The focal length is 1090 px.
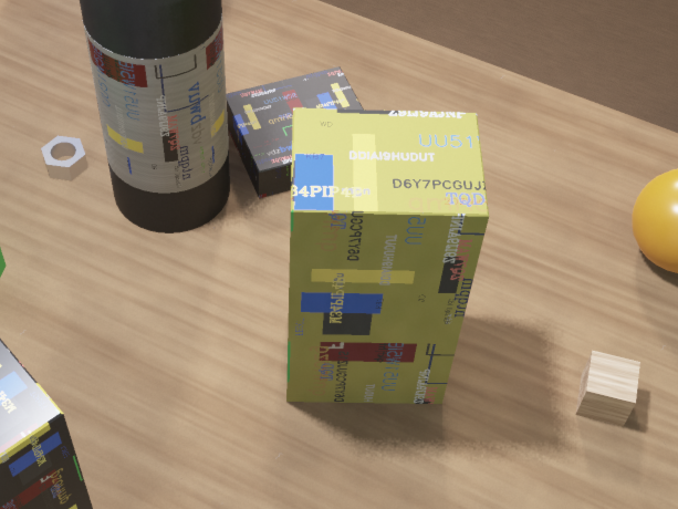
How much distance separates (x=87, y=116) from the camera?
29.68 inches

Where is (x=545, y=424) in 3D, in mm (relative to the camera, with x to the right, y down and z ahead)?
(118, 97, 628)

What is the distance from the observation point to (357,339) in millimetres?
575

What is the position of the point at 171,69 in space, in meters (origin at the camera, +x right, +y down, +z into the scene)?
(-0.090, -0.099, 0.586)

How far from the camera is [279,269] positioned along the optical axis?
2.244 feet

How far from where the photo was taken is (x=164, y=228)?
69.3 centimetres

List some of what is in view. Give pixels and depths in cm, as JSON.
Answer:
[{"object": "cube", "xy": [608, 388], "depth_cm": 61.2}, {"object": "nut", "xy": [64, 149], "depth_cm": 72.7}, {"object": "box", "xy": [381, 251], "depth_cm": 51.4}]

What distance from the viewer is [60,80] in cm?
77.4

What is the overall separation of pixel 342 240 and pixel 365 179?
0.030 meters

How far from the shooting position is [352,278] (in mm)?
531

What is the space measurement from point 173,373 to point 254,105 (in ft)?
0.647

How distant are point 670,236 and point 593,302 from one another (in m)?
0.063

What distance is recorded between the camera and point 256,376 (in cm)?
63.7

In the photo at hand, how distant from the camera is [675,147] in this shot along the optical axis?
0.764 metres

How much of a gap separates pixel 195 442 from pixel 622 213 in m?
0.320
